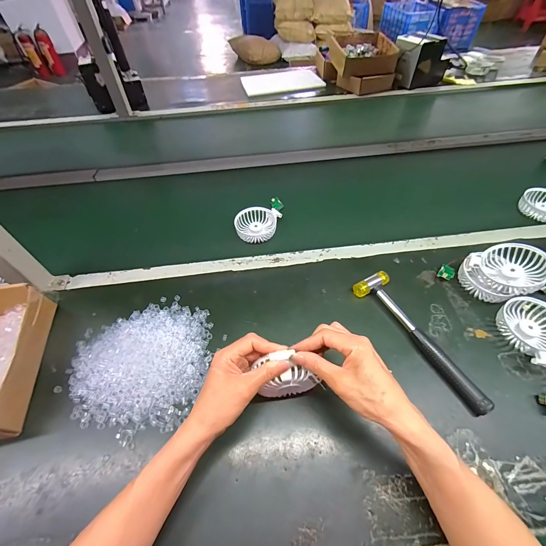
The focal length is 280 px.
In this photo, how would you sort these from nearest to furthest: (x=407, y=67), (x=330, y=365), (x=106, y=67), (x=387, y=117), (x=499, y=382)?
(x=330, y=365) < (x=499, y=382) < (x=106, y=67) < (x=407, y=67) < (x=387, y=117)

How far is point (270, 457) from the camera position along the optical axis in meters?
0.352

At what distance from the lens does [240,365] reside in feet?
1.084

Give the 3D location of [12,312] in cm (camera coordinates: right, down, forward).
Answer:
(-40.9, 6.3, 44.1)

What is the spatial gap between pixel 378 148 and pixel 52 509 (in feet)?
3.284

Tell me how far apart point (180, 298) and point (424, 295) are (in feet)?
1.381

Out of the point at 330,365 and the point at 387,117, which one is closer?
the point at 330,365

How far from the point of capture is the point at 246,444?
359 millimetres

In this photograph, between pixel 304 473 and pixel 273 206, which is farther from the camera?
pixel 273 206

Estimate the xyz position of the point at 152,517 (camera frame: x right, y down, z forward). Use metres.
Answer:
(-0.118, 0.239, 0.274)

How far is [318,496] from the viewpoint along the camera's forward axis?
32.9cm

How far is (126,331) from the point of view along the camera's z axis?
1.414ft

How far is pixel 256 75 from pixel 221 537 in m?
1.419

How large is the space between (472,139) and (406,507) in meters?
0.954

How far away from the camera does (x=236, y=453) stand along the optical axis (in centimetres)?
35.5

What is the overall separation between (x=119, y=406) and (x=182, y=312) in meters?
0.154

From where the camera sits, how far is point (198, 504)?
327 millimetres

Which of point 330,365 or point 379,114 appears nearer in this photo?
point 330,365

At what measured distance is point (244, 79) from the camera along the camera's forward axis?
1.208 m

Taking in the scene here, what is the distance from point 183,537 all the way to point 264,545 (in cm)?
8.9

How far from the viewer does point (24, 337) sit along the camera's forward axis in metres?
0.390

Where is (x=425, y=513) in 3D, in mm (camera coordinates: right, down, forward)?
(172, 270, 316)

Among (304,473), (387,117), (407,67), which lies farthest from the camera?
(387,117)
